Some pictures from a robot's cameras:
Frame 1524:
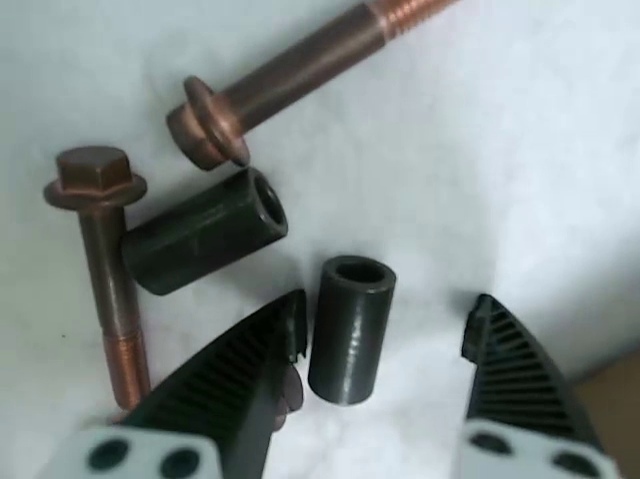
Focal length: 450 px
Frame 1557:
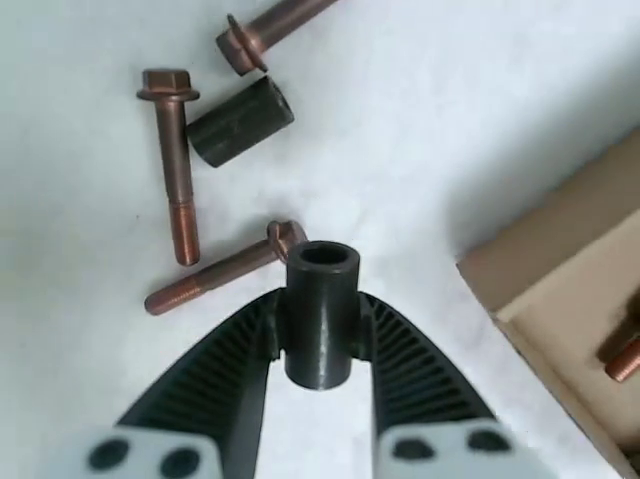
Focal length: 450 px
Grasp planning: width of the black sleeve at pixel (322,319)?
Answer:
1.0in
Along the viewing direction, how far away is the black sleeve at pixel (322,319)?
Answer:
4.6in
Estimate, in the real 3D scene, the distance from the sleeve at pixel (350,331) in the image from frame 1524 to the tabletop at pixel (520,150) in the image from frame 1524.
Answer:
2.2in
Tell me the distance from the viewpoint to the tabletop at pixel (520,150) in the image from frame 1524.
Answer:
4.0in
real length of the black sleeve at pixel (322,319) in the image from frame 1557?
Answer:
1.6in
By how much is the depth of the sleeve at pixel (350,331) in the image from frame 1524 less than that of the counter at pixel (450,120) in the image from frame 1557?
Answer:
2.2in
